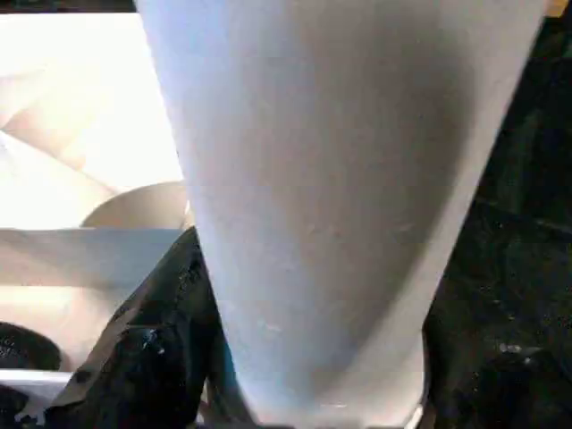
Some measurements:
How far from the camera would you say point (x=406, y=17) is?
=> roughly 1.4 in
